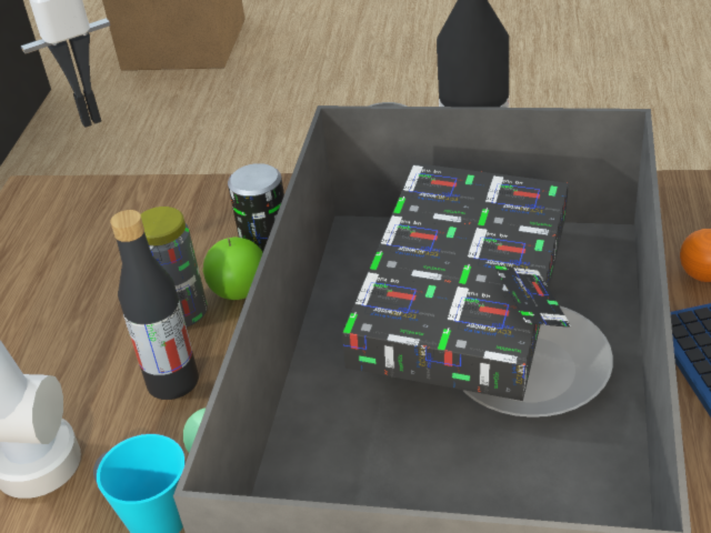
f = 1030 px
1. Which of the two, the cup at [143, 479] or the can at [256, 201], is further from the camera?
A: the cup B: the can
B
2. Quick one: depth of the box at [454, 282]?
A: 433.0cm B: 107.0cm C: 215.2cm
B
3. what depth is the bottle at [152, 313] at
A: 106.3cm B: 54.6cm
A
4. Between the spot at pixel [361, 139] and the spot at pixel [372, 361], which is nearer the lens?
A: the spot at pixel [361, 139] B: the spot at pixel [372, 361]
B
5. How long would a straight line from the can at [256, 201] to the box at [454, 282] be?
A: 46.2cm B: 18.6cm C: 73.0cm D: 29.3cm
D
